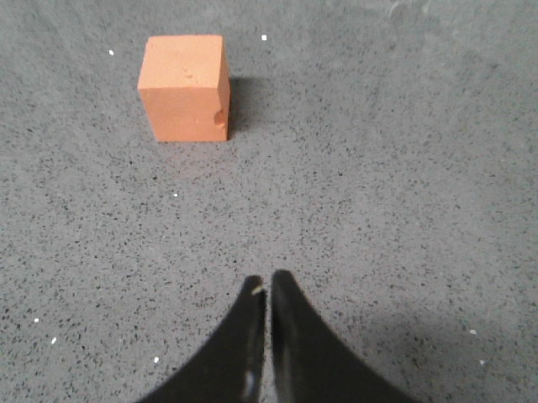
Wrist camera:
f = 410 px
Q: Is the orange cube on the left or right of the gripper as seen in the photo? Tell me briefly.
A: Left, I think.
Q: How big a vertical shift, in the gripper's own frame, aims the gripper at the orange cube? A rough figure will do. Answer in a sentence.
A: Moving 4 centimetres up aligns it.
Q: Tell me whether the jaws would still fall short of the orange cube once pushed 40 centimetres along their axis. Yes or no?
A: No
